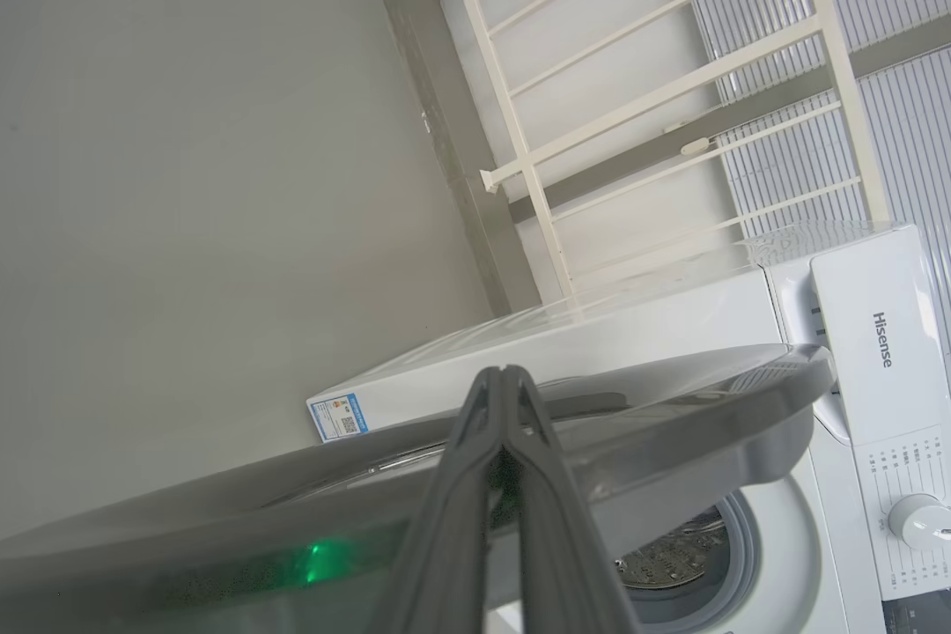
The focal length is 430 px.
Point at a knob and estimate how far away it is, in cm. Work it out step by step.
Position in the image: (920, 519)
Endpoints: (895, 503), (949, 541)
Size in pixels = sqrt((949 - 895)^2 + (541 - 503)^2) = 66 px
True size: about 5.3 cm
Distance = focal length * true size / size in pixels = 430 * 5.3 / 66 = 34.5 cm
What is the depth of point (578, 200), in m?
1.003
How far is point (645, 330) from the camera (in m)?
0.405
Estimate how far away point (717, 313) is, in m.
0.375
